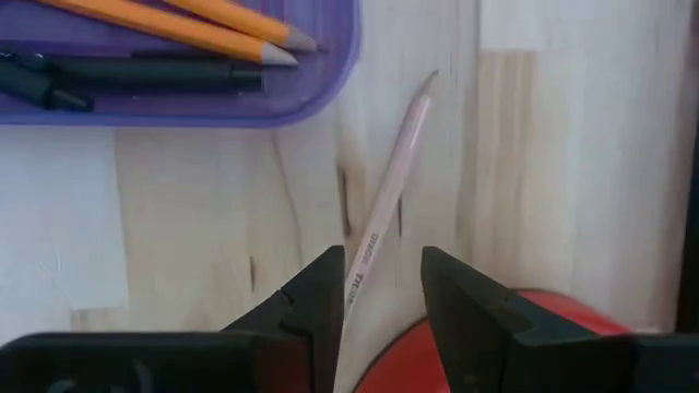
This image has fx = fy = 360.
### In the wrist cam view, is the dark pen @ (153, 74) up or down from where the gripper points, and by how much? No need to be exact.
2 inches up

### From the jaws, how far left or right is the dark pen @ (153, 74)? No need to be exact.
3 inches left

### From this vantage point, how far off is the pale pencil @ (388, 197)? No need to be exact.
5 inches

